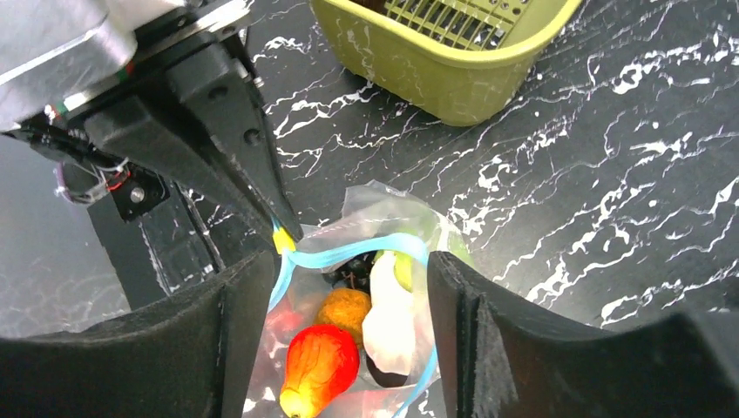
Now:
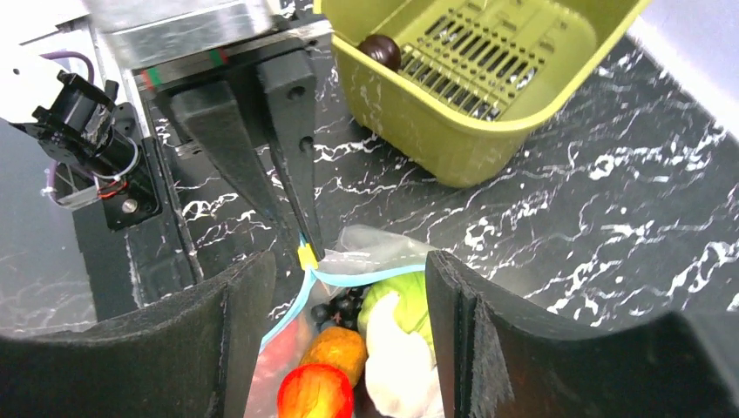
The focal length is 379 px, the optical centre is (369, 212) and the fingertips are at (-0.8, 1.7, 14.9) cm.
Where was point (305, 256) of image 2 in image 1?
[281, 240]
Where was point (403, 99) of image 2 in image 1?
[393, 40]
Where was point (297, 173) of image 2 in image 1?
[251, 165]
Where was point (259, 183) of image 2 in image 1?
[212, 182]
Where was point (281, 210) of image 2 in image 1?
[244, 203]
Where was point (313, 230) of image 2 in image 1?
[282, 215]
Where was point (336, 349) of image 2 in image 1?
[340, 311]
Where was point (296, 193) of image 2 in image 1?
[256, 184]
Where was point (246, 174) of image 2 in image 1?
[195, 177]
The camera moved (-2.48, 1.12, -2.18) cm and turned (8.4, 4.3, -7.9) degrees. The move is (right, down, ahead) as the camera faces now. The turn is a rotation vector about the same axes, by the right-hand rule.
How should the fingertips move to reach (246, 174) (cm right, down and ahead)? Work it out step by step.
Same point in image 1: (195, 177)
Lens distortion: small
Corrected for the turn = (195, 177) rotated by (-8.4, -4.3, 7.9) degrees = (164, 206)
Shift in x = 164 - 246 = -82 px
Pixels from centre = 164 - 369 = -205 px
Depth = (focal length * move right - pixels from centre * move ahead) / shift = (379 * (-2.48) - (-205) * (-2.18)) / (-82) = (-939.92 - 446.9) / (-82) = -1386.82 / (-82) = 16.9 cm
Right of the camera = (x - centre x) * depth / focal length = (246 - 369) * 16.9 / 379 = -5.5 cm
Down from the camera = (y - centre y) * depth / focal length = (174 - 212) * 16.9 / 379 = -1.7 cm
From the fingertips = (right, down, depth) - fingertips = (-5.5, -1.7, 16.9) - (-0.8, 1.7, 14.9) = (-4.7, -3.4, 2.0) cm
Between the fingers? no
